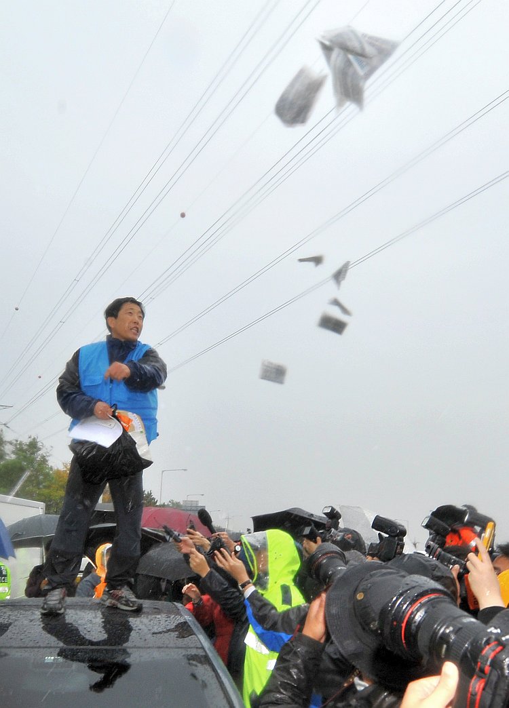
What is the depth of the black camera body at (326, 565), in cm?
326.8
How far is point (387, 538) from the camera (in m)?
3.461
